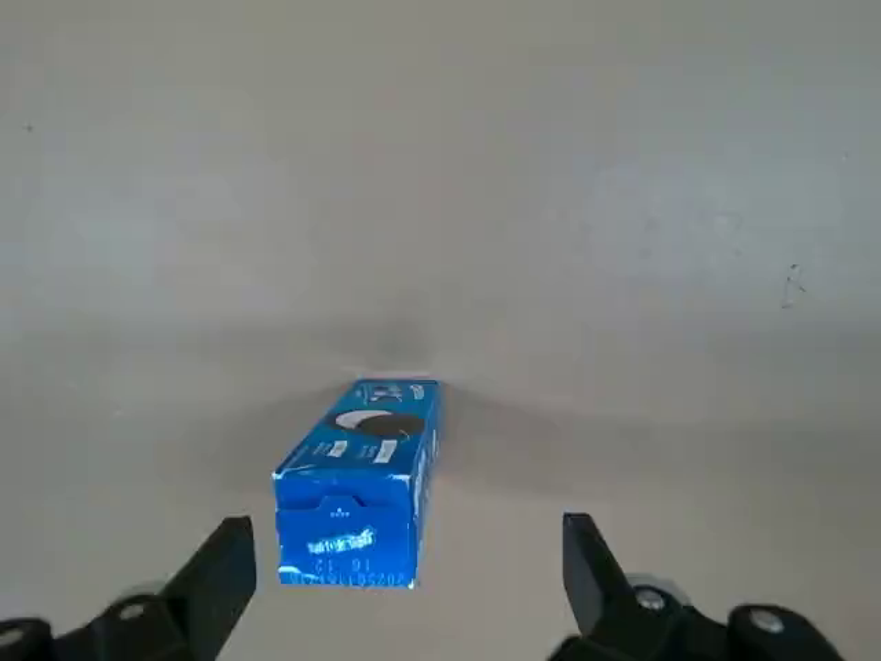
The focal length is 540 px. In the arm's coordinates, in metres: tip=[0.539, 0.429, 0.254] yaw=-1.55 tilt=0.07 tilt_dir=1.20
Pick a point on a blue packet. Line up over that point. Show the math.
Blue packet: at (362, 482)
Going straight down, the gripper lands at: (454, 377)
Offset right in the picture ≈ -0.031 m
Offset up in the picture ≈ -0.016 m
Picture right, in the arm's axes = (cos(yaw), sin(yaw)) = (cos(-1.55), sin(-1.55)) = (0.021, -1.000)
Picture up, in the arm's axes = (-sin(yaw), cos(yaw)) = (1.000, 0.021)
Move = offset right × picture right + offset up × picture up = -0.031 × (0.021, -1.000) + (-0.016) × (1.000, 0.021) = (-0.017, 0.031) m
Target = tip + move = (0.539, 0.429) + (-0.017, 0.031) = (0.522, 0.460) m
Length of the move = √((-0.017)² + 0.031²) = 0.035 m
Lined up before the move (within 0.02 m)? 0.035 ≥ 0.02, so no
